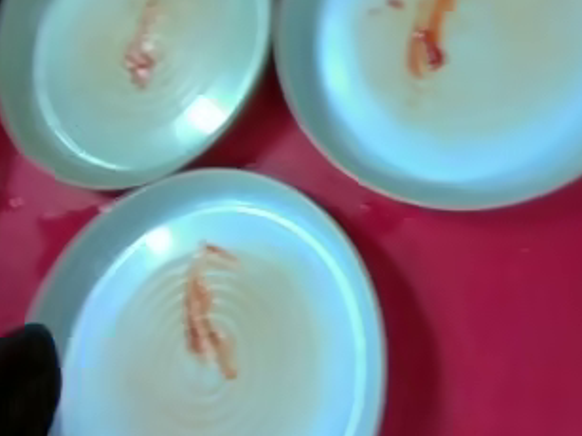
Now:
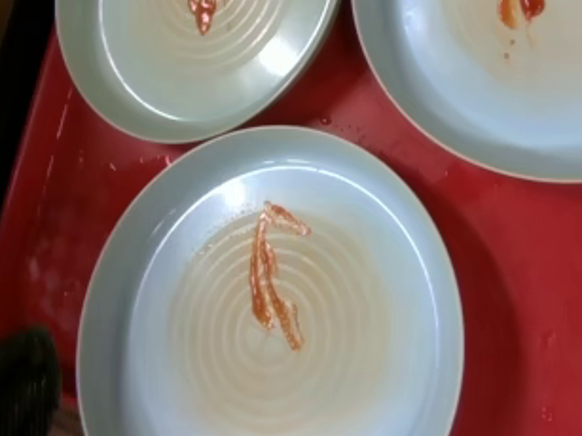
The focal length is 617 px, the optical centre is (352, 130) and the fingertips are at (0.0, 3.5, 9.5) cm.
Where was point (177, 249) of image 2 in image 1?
[113, 290]
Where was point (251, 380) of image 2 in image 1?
[187, 410]
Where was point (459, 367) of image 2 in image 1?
[382, 382]
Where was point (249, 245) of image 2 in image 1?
[184, 283]
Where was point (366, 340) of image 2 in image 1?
[297, 364]
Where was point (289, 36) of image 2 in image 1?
[221, 89]
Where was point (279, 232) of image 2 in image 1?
[213, 269]
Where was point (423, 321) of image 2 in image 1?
[349, 343]
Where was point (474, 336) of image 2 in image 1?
[395, 353]
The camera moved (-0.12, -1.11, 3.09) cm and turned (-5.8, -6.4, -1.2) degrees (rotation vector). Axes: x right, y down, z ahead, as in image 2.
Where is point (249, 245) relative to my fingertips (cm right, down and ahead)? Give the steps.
Match in image 1: (184, 283)
Lens distortion: small
With the camera's turn undone = (184, 283) rotated by (5.8, 6.4, 1.2) degrees = (256, 213)
Parallax in y = 213 - 245 = -32 px
Pixels from centre = 213 - 130 = 83 px
Depth = (focal length * move down - pixels from centre * move ahead) / parallax = (617 * (-1.11) - 83 * 3.09) / (-32) = (-684.87 - 256.47) / (-32) = -941.34 / (-32) = 29.4 cm
Right of the camera = (x - centre x) * depth / focal length = (249 - 352) * 29.4 / 617 = -4.9 cm
Down from the camera = (y - centre y) * depth / focal length = (245 - 130) * 29.4 / 617 = 5.5 cm
From the fingertips = (right, down, depth) - fingertips = (-4.9, 5.5, 29.4) - (0.0, 3.5, 9.5) = (-4.9, 2.0, 19.9) cm
Between the fingers? no
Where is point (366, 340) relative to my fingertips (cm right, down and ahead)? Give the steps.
Match in image 1: (297, 364)
Lens distortion: small
With the camera's turn undone = (297, 364) rotated by (5.8, 6.4, 1.2) degrees = (363, 294)
Parallax in y = 294 - 340 = -46 px
Pixels from centre = 294 - 130 = 164 px
Depth = (focal length * move down - pixels from centre * move ahead) / parallax = (617 * (-1.11) - 164 * 3.09) / (-46) = (-684.87 - 506.76) / (-46) = -1191.63 / (-46) = 25.9 cm
Right of the camera = (x - centre x) * depth / focal length = (366 - 352) * 25.9 / 617 = 0.6 cm
Down from the camera = (y - centre y) * depth / focal length = (340 - 130) * 25.9 / 617 = 8.8 cm
From the fingertips = (right, down, depth) - fingertips = (0.6, 8.8, 25.9) - (0.0, 3.5, 9.5) = (0.6, 5.3, 16.4) cm
Between the fingers? no
